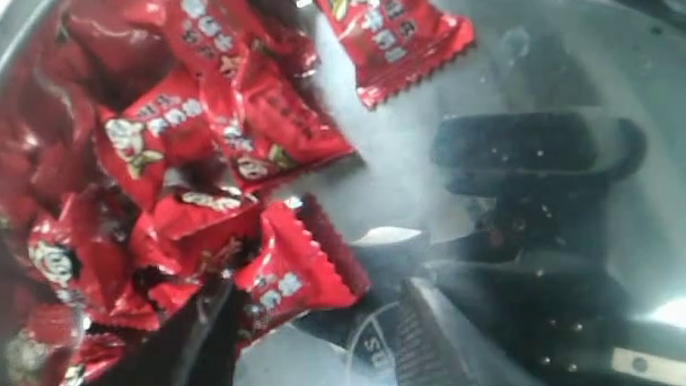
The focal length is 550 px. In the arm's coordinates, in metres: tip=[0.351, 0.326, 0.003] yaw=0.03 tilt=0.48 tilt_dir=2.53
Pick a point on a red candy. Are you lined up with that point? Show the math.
Red candy: at (304, 270)
Spot straight below the gripper: (326, 314)
Offset right in the image ≈ -0.005 m
Offset up in the image ≈ 0.009 m
Image right, in the arm's axes = (cos(yaw), sin(yaw)) = (cos(0.03), sin(0.03)) = (1.000, 0.030)
Image up, in the arm's axes = (-sin(yaw), cos(yaw)) = (-0.030, 1.000)
Move = offset right × image right + offset up × image up = -0.005 × (1.000, 0.030) + 0.009 × (-0.030, 1.000) = (-0.005, 0.009) m
Target = tip + move = (0.351, 0.326) + (-0.005, 0.009) = (0.346, 0.335) m
Length of the move = √((-0.005)² + 0.009²) = 0.010 m
Lined up (within 0.02 m)? 0.010 < 0.02, so yes
